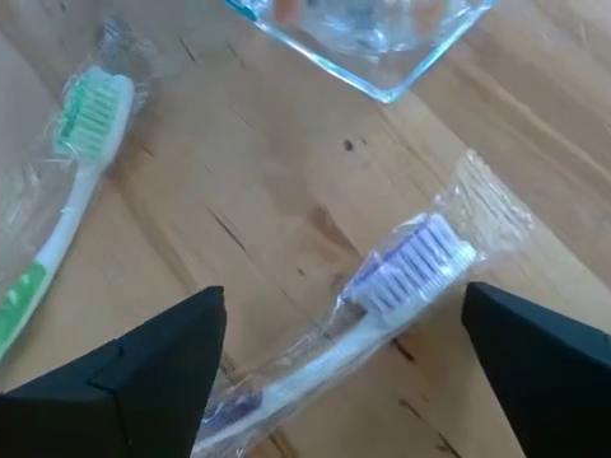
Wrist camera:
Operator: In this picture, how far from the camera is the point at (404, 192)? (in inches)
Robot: 4.0 in
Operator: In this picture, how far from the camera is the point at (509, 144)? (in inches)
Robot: 3.9 in
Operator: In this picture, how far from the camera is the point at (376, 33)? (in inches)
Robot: 4.3 in
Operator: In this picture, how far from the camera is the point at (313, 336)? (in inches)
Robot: 3.9 in
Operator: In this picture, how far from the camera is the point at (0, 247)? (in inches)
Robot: 4.7 in
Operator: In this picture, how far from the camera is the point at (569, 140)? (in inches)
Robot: 3.8 in
